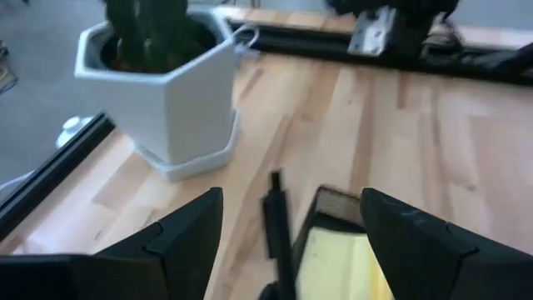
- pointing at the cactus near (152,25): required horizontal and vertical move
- left by 0.101 m / up by 0.077 m
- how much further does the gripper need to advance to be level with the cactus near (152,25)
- about 0.133 m
